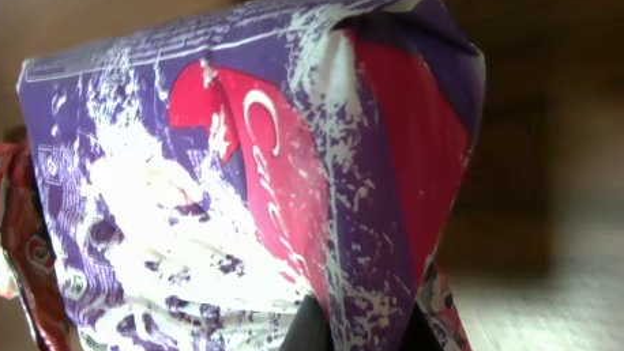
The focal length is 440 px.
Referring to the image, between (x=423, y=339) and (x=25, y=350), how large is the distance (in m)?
0.504

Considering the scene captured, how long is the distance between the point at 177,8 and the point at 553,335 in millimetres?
201

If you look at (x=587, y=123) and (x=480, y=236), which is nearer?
(x=587, y=123)

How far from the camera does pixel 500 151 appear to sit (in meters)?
0.133

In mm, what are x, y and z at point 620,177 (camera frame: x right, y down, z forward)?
(85, 1, 115)

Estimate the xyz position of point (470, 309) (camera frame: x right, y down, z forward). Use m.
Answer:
(0.056, 0.047, 0.154)

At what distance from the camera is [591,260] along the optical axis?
125 millimetres

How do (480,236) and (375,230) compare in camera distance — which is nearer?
(375,230)

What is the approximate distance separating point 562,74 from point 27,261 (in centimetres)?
35.9

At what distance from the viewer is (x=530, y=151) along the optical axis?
12.7 cm

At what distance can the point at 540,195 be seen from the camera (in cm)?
12.9

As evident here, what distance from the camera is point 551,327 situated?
139 mm

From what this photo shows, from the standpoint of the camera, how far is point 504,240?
140 millimetres

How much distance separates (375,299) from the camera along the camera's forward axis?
0.066 metres

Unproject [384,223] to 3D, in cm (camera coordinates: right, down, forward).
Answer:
(1.1, 0.7, 6.5)

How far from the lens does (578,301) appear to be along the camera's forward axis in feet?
0.431

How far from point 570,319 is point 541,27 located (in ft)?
0.294

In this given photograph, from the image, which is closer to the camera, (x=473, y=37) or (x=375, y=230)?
(x=375, y=230)

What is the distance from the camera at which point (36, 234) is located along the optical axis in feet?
1.116

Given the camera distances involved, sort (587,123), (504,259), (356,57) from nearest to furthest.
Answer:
(356,57), (587,123), (504,259)

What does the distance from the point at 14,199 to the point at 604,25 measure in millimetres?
362

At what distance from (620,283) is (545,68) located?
66 mm

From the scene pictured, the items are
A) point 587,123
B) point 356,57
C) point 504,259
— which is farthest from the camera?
point 504,259
